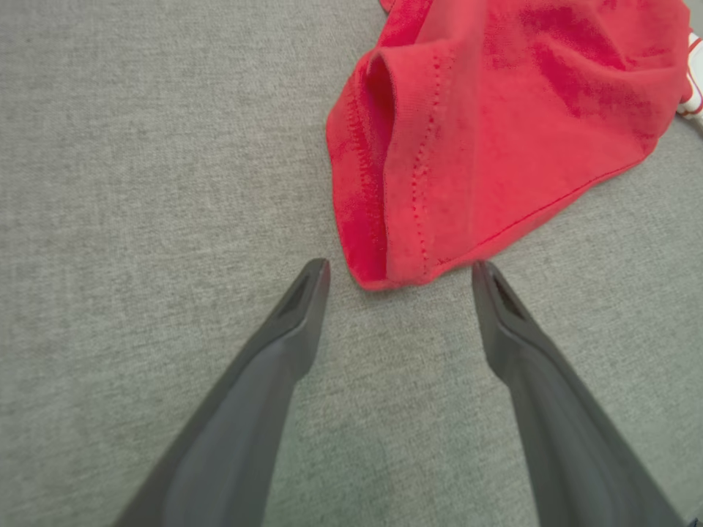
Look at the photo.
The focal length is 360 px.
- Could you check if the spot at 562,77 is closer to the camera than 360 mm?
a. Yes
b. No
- a.
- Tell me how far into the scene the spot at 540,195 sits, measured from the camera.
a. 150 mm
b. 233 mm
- a.
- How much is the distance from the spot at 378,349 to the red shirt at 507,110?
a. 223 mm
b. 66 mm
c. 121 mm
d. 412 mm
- c.
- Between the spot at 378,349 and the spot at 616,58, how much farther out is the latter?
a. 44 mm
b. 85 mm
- a.
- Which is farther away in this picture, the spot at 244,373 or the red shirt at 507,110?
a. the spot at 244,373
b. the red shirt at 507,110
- b.
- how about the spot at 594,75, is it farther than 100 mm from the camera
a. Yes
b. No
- a.
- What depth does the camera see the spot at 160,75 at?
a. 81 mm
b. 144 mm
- b.
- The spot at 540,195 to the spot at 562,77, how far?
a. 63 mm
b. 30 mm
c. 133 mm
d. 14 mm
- a.
